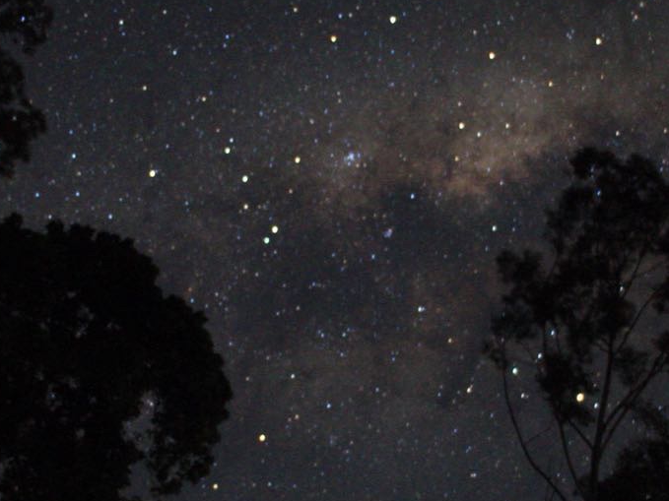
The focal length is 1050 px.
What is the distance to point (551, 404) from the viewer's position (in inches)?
742

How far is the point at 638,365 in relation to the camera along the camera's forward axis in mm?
18508

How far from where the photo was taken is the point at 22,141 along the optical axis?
15.5 m

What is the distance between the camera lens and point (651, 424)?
1854 cm

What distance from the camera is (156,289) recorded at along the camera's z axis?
19.1 meters

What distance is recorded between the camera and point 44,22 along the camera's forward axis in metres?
15.4

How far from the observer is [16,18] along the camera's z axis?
15.2 metres

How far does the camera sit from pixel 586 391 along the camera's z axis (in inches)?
739
